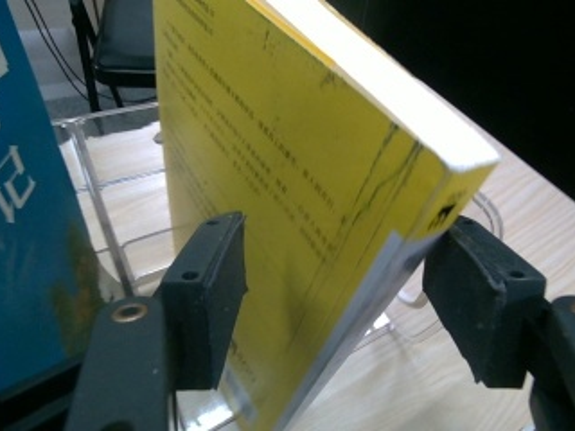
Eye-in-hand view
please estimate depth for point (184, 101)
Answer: 15.9 centimetres
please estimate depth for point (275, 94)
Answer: 8.7 centimetres
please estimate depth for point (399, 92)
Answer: 8.0 centimetres
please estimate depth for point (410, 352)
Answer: 28.5 centimetres
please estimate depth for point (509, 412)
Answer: 26.8 centimetres
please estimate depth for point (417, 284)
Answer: 24.9 centimetres
